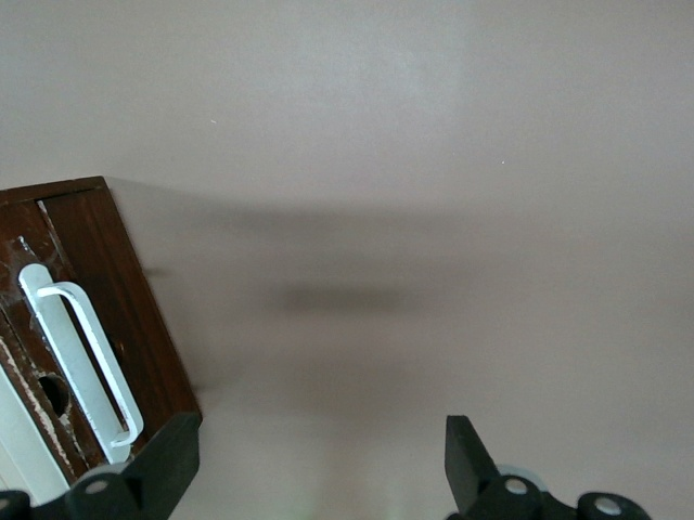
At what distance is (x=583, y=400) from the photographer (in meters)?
0.570

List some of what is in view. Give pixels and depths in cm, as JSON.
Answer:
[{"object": "white bar handle", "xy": [79, 363], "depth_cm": 38.1}]

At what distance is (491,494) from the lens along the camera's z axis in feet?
0.345

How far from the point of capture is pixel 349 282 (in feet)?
1.707

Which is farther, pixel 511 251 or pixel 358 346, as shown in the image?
pixel 358 346

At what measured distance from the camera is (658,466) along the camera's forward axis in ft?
1.985

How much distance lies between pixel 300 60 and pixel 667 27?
1.214 feet

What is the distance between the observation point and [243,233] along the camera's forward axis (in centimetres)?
50.3

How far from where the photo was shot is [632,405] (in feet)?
1.874

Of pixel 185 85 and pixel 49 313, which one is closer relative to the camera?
pixel 49 313

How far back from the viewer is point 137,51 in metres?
0.439

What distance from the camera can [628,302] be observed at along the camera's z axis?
52.1 cm

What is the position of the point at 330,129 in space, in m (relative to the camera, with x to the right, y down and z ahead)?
(-0.022, -0.150, 0.461)

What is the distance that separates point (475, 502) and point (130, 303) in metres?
0.466

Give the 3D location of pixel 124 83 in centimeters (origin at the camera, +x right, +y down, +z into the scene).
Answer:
(-24.4, -19.7, 45.0)

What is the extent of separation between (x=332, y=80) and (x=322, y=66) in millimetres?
17

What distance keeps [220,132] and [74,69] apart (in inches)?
6.48

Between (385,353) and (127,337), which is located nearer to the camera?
(127,337)
